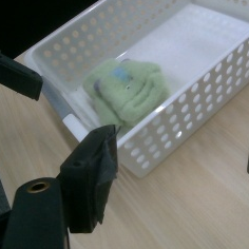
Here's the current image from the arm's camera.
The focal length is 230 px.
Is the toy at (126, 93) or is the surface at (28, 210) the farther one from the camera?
The toy at (126, 93)
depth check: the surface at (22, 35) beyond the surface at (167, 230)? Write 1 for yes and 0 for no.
1
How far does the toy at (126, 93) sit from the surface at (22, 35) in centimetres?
~83.1 centimeters
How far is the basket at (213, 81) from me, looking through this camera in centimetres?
~19.9 centimeters
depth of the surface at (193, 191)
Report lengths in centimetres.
~21.2 centimeters
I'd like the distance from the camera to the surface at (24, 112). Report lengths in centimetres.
~38.5 centimeters
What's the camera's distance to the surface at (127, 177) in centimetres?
~25.0 centimeters
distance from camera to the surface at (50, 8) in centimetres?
~92.3 centimeters
